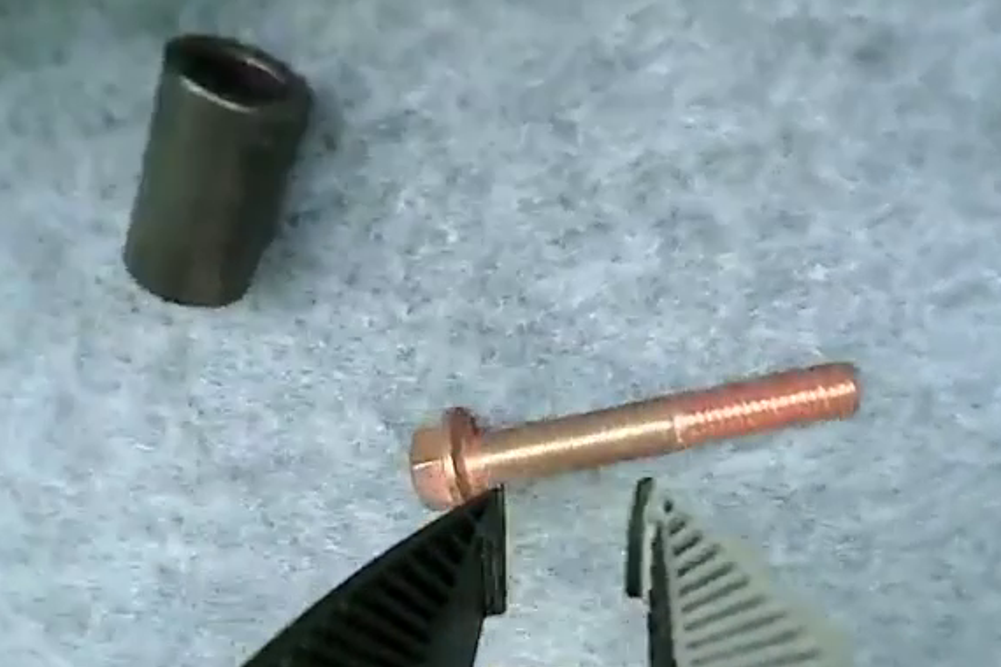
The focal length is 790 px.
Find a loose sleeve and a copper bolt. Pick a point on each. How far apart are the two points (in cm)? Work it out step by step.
Loose sleeve: pixel (216, 169), depth ≈ 10.5 cm
Copper bolt: pixel (633, 432), depth ≈ 13.7 cm
Difference in the image plane ≈ 6.9 cm
Depth difference = 13.7 - 10.5 = 3.2 cm
Total distance = √(difference in the image plane² + depth difference²) = √(6.9² + 3.2²) = 7.6 cm
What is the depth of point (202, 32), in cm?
10.2
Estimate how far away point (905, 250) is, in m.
0.114
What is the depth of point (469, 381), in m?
0.139
